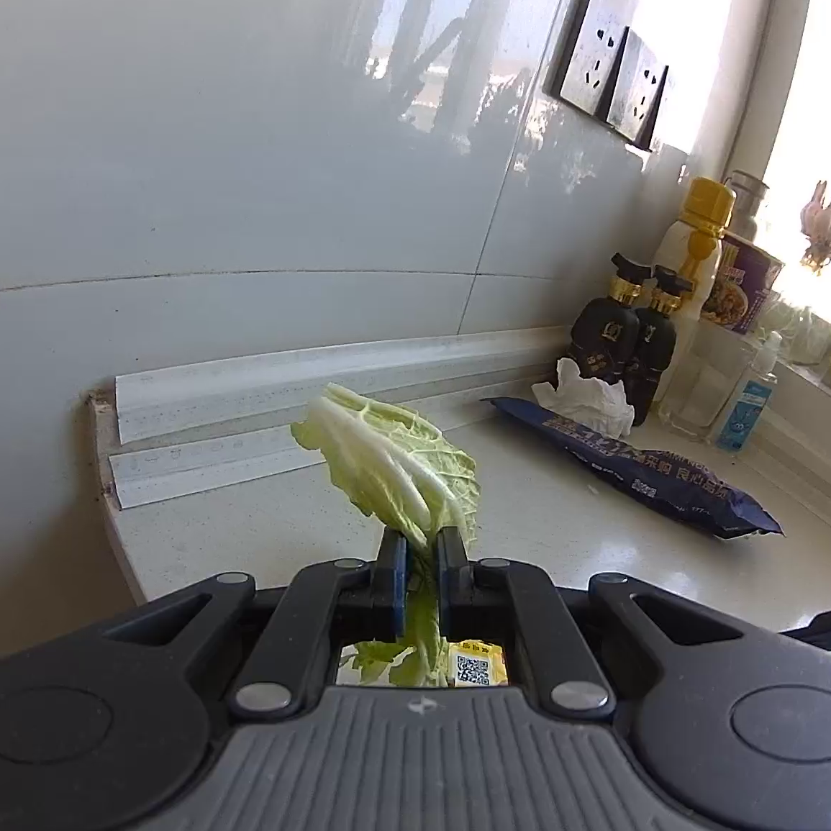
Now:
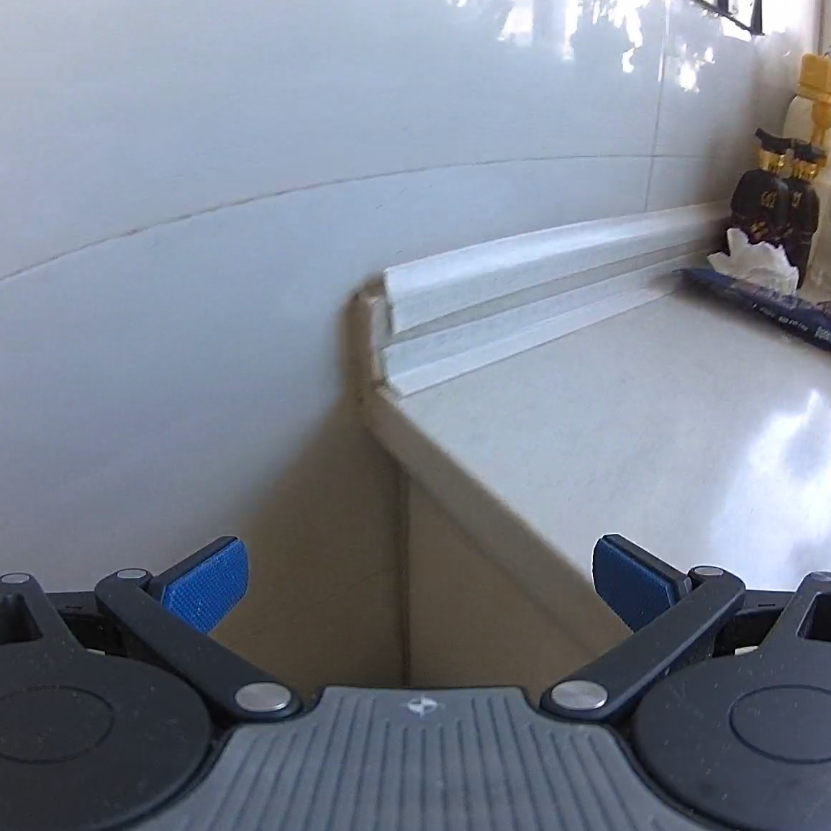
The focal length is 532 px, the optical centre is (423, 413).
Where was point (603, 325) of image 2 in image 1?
hidden
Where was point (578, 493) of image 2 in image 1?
hidden
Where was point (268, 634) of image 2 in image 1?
hidden
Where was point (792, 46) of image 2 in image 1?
[691, 167]
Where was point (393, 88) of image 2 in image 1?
[144, 182]
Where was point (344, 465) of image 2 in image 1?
[80, 561]
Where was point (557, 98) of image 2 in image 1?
[352, 203]
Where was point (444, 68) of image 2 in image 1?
[208, 162]
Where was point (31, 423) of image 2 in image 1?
out of view
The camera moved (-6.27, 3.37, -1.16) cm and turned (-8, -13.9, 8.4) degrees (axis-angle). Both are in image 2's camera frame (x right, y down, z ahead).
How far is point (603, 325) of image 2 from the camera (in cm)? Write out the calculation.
In image 1: hidden, so can't triangulate
Estimated depth ≈ 30.0 cm
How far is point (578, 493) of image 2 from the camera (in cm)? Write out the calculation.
In image 1: hidden, so can't triangulate
Estimated depth ≈ 19.8 cm
